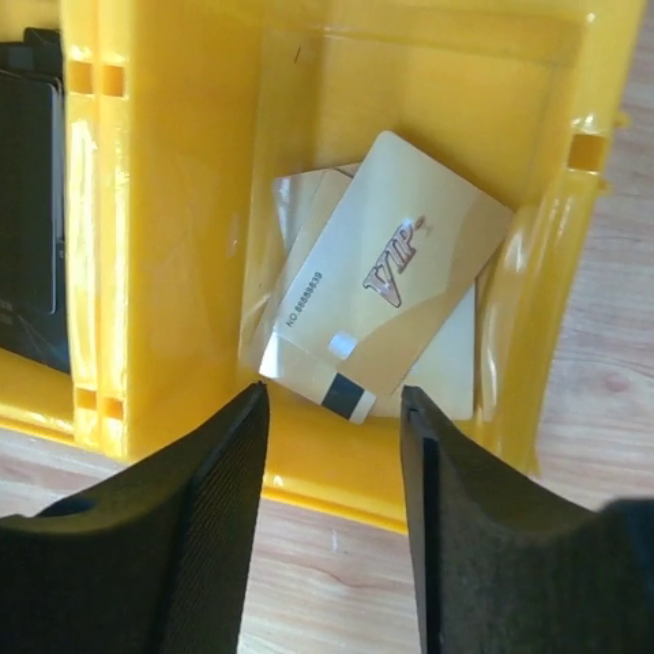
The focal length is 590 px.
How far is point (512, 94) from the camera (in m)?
0.192
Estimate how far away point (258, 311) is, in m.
0.230
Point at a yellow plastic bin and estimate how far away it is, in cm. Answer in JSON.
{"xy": [233, 94], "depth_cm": 18.8}
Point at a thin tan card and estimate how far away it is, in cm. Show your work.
Position in the image: (409, 239)
Opposite edges: (328, 364), (450, 172)
Size in pixels = √((450 - 328)² + (364 - 172)²) = 227 px
True size ≈ 8.4 cm
Depth = focal length × true size / size in pixels = 590 × 8.4 / 227 = 21.8 cm
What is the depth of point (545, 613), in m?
0.046
